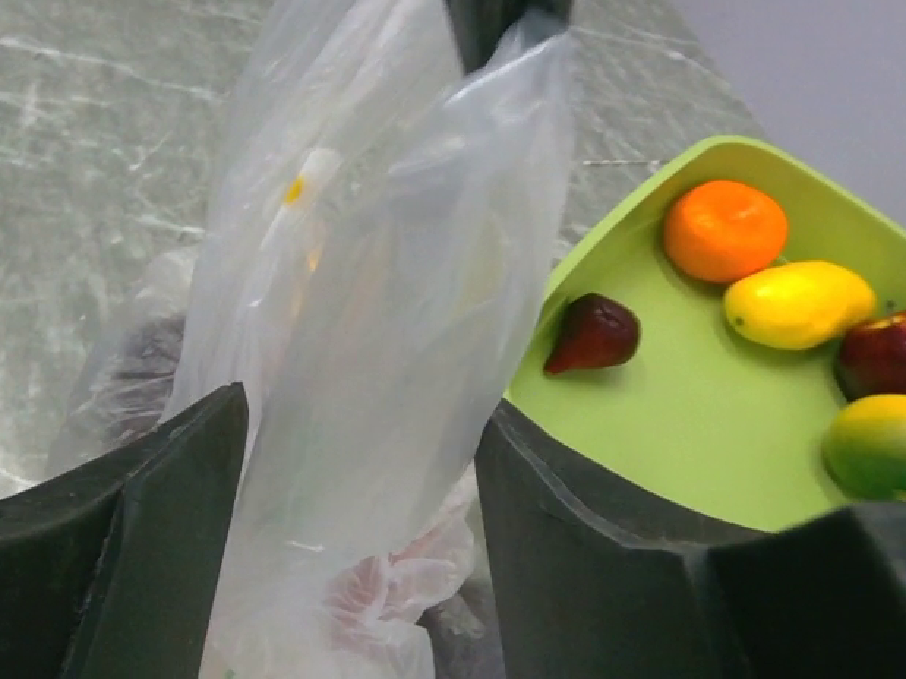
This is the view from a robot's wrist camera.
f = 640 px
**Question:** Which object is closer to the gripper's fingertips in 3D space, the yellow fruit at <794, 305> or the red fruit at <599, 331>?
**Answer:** red fruit

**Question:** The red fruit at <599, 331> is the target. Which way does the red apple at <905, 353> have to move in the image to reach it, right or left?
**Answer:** left

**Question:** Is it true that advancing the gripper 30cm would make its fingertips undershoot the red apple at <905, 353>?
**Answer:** No

